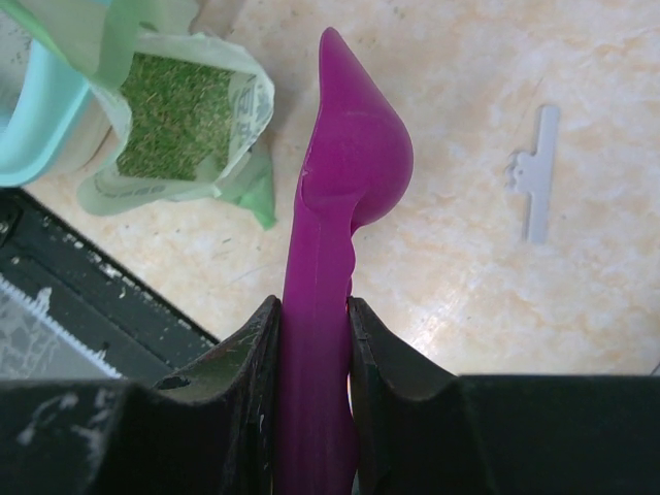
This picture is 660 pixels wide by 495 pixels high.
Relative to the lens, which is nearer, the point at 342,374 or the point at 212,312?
the point at 342,374

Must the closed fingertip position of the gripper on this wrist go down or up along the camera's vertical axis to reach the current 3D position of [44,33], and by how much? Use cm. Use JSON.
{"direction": "up", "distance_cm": 13.2}

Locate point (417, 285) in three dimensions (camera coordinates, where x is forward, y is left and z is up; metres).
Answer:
(0.472, -0.102, -0.040)

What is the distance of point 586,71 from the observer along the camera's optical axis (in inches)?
16.89

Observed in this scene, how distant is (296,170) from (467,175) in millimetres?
200

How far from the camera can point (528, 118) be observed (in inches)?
17.39

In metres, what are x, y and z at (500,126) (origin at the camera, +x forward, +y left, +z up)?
(0.447, -0.190, 0.139)

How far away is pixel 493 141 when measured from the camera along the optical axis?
0.450 metres

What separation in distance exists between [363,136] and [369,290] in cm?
34.4

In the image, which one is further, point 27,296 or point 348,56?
point 27,296

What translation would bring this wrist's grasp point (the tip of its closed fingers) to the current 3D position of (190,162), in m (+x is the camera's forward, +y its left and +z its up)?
(0.272, 0.142, 0.113)

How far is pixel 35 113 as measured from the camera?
0.422 metres

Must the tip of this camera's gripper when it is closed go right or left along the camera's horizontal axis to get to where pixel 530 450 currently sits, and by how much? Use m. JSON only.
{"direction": "right", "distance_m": 0.019}

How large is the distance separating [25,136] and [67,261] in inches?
7.49

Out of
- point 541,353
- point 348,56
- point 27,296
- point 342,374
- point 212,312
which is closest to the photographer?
point 342,374

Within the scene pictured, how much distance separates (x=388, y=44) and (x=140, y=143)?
0.974 feet

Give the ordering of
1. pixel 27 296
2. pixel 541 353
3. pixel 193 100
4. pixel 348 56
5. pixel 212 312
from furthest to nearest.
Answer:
pixel 27 296
pixel 212 312
pixel 541 353
pixel 193 100
pixel 348 56

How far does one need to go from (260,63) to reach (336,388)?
1.559 ft

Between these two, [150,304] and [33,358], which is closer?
[150,304]

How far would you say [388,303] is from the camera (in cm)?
48.0

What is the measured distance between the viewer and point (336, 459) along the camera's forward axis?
109 mm

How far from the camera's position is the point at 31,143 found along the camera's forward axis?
0.435 metres

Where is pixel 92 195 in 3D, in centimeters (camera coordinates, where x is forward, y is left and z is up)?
(26.6, 15.8, 3.7)

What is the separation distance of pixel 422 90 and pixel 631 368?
0.385 metres

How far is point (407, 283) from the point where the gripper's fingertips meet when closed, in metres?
0.339

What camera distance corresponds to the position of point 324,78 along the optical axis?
0.539 feet

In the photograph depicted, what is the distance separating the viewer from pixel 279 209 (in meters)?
0.499
